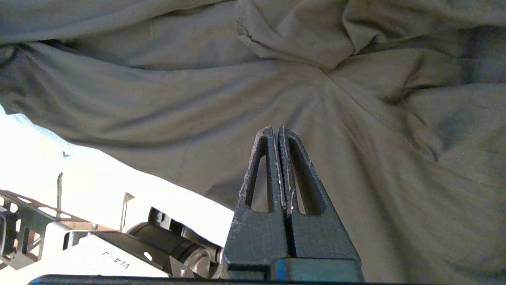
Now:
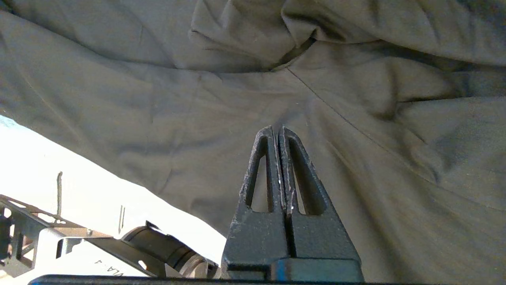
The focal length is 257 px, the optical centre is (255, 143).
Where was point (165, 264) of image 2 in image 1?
[170, 256]
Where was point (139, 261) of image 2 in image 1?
[144, 253]
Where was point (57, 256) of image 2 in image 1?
[63, 248]
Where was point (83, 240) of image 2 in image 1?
[89, 233]
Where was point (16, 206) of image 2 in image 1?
[23, 201]
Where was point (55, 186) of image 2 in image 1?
[55, 186]
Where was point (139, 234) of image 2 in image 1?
[143, 229]
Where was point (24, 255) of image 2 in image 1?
[30, 250]
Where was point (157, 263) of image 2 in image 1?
[162, 255]
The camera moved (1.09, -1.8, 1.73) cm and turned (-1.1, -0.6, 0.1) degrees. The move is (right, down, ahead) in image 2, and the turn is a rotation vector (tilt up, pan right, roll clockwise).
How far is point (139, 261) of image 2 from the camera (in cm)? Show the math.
Match in image 1: (144, 253)
Lens distortion: small
Without the rotation = (144, 253) rotated by (1.1, 0.6, -0.1) degrees = (148, 247)
Disparity in y = 247 - 261 = -14 px
Pixels from centre = 247 - 143 = 104 px
Depth = (focal length · move down - pixels from centre · move ahead) / disparity = (257 · (-1.8) - 104 · 1.73) / (-14) = (-462.6 - 179.92) / (-14) = -642.52 / (-14) = 45.9 cm
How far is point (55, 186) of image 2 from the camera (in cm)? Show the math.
Match in image 1: (55, 186)
Lens distortion: small
Without the rotation = (55, 186) rotated by (1.1, 0.6, -0.1) degrees = (60, 181)
Disparity in x = 60 - 55 = 5 px, too small to triangulate
Depth by eye ≈ 118.3 cm
